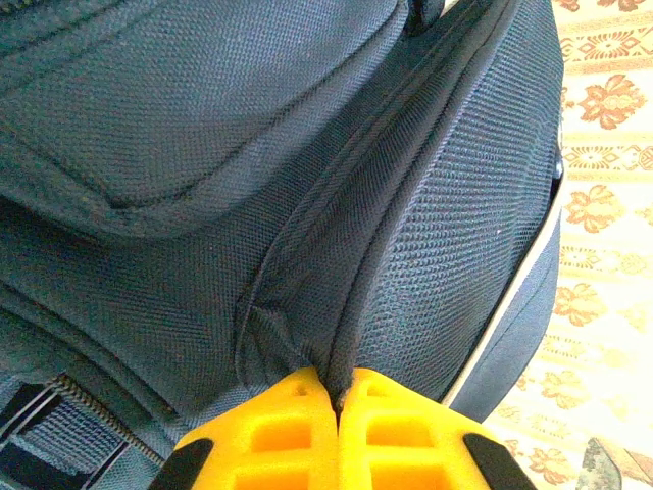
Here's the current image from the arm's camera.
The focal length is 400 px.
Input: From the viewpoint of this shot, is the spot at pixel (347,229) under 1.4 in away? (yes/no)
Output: no
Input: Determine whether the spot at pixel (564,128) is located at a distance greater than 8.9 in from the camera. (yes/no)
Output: yes
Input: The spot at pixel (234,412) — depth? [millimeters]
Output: about 71 mm
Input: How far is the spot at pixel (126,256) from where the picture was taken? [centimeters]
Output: about 9.4 cm
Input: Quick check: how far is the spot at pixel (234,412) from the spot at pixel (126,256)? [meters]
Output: about 0.048 m
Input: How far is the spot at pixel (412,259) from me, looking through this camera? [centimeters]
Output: about 9.1 cm
